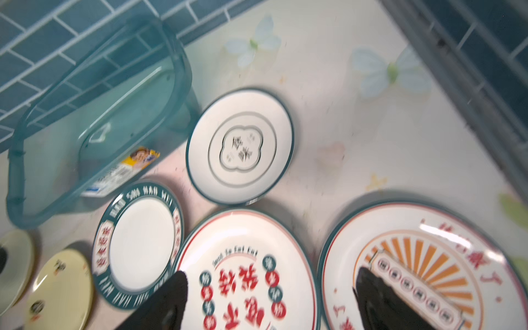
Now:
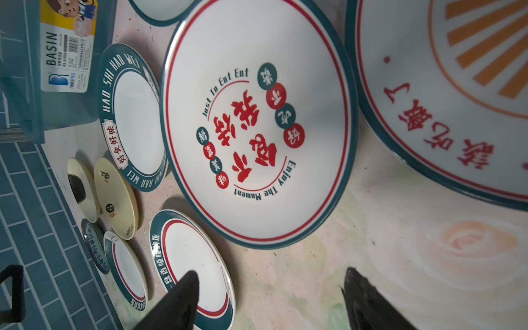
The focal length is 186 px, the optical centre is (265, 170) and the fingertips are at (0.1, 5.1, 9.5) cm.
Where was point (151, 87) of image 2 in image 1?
[174, 222]
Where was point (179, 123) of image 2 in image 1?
[189, 262]
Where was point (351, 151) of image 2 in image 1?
out of view
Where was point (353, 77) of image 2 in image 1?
[319, 295]
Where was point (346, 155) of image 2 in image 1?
out of view
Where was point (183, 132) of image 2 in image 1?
[190, 271]
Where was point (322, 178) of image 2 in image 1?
out of view
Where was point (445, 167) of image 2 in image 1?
out of view
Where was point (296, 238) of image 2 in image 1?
out of view
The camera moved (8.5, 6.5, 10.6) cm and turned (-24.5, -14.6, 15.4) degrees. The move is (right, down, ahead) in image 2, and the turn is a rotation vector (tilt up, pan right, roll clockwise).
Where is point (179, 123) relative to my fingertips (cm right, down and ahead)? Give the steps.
Match in image 1: (189, 262)
Lens distortion: small
With the camera's turn undone = (189, 262) rotated by (24.5, 14.6, -15.4) degrees = (258, 182)
Shift in x = 258 - 179 = 79 px
Pixels from centre = 258 - 265 = -7 px
Depth = (focal length * move right - pixels from centre * move ahead) / shift = (186 * 8.5 - (-7) * 10.6) / 79 = (1581 - (-74.2)) / 79 = 1655.2 / 79 = 21.0 cm
Right of the camera ~ -9.8 cm
Down from the camera ~ -4.9 cm
Offset = (right, down, depth) - fingertips = (-9.8, -4.9, 21.0) - (0.1, 5.1, 9.5) = (-9.9, -10.0, 11.5) cm
If I closed now, would that point be between the fingertips? no
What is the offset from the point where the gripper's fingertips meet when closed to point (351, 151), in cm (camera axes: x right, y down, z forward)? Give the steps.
Match in image 1: out of view, so can't triangulate
Estimated depth ~ 12.3 cm
Right of the camera = (x - centre x) * depth / focal length = (351 - 265) * 12.3 / 186 = 5.7 cm
Down from the camera = (y - centre y) * depth / focal length = (151 - 170) * 12.3 / 186 = -1.3 cm
Offset = (right, down, depth) - fingertips = (5.7, -1.3, 12.3) - (0.1, 5.1, 9.5) = (5.6, -6.4, 2.8) cm
If I closed now, would that point be between the fingertips? no
